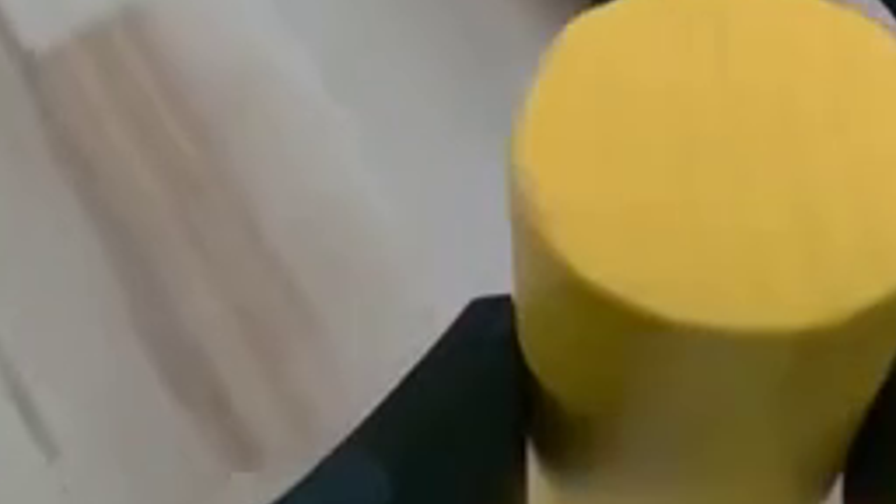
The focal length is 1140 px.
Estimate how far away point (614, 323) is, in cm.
7.3
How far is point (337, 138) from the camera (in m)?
0.21
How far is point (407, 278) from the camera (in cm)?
20.4
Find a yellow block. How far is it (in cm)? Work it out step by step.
Position in the image: (733, 145)
Endpoints: (511, 203), (885, 379)
Size in the image = sqrt((885 - 511)^2 + (379 - 203)^2) = 413 px
Real size ≈ 2.8 cm
Depth = focal length * real size / size in the image = 1140 * 2.8 / 413 = 7.7 cm
